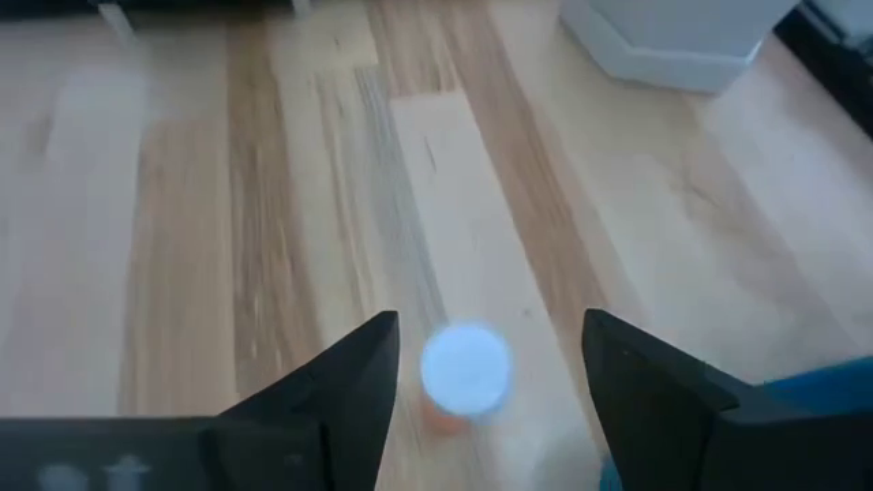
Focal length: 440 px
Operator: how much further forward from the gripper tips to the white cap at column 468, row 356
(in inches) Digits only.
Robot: 0.2
